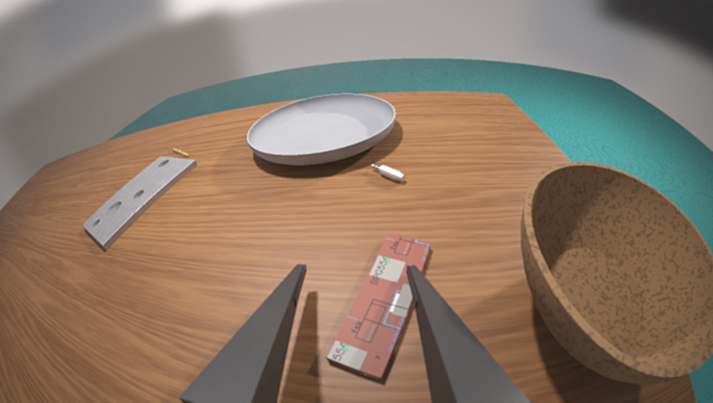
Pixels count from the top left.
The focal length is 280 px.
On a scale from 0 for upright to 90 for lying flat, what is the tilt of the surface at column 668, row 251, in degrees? 29
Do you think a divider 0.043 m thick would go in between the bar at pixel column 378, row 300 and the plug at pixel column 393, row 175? Yep.
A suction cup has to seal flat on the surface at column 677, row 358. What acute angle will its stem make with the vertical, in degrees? 65
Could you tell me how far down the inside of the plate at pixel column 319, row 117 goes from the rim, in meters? 0.020
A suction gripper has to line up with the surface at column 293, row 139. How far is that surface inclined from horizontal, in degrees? 0
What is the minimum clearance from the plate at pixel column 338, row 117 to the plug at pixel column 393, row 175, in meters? 0.021
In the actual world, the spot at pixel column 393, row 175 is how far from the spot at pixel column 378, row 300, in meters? 0.131
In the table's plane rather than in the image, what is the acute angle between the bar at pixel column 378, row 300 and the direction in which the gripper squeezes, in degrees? 67
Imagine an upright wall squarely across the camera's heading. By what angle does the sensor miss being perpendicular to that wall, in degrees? 51
